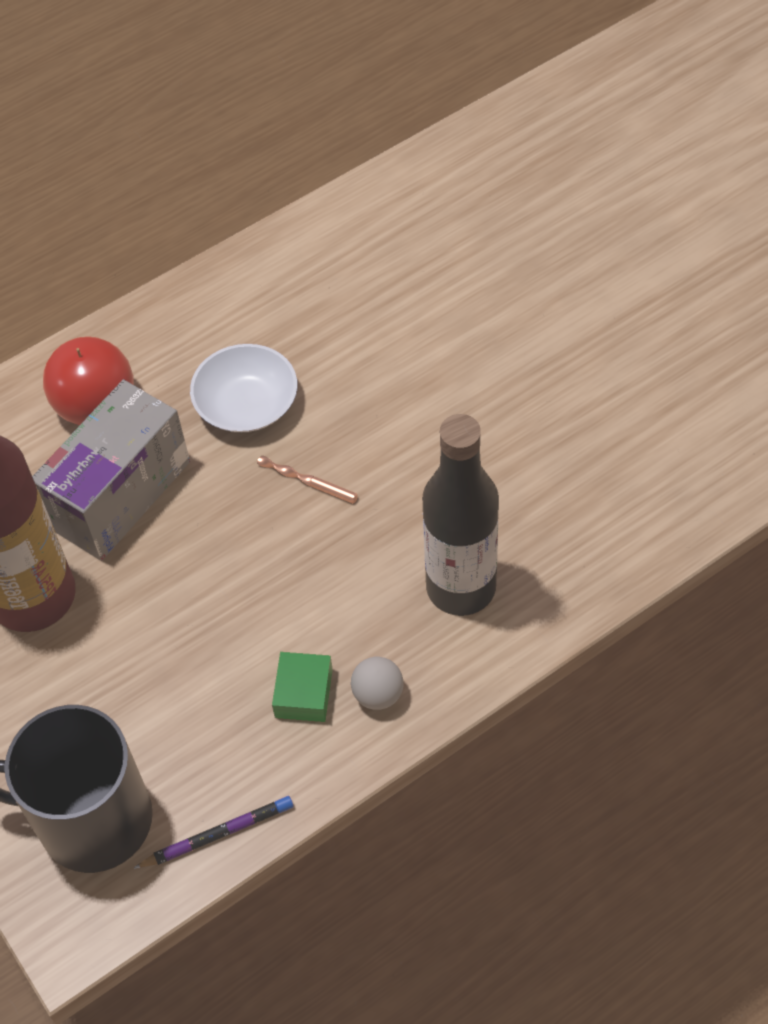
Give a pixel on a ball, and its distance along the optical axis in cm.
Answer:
(377, 683), 131.6 cm

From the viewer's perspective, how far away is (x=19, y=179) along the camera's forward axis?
8.956 ft

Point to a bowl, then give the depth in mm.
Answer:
(243, 387), 1521 mm

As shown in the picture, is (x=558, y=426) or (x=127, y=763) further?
(x=558, y=426)

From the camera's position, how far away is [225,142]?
275.4 centimetres

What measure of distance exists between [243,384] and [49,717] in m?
0.411

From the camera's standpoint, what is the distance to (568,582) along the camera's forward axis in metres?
1.403

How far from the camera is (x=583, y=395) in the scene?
1.505 m

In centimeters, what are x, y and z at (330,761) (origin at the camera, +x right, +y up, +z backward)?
(-4.3, -20.0, -132.6)

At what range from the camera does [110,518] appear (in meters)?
1.409

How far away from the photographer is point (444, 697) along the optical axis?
1351 mm

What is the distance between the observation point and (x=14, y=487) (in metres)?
1.248

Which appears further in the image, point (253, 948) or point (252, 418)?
point (253, 948)

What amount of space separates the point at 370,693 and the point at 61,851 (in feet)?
0.877

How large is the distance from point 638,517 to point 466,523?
228mm

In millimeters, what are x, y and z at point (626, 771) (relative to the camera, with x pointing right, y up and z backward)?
(313, -335, -2135)

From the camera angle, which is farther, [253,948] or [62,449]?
[253,948]

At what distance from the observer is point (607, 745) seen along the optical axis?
215.5 cm

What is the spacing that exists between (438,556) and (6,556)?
340mm
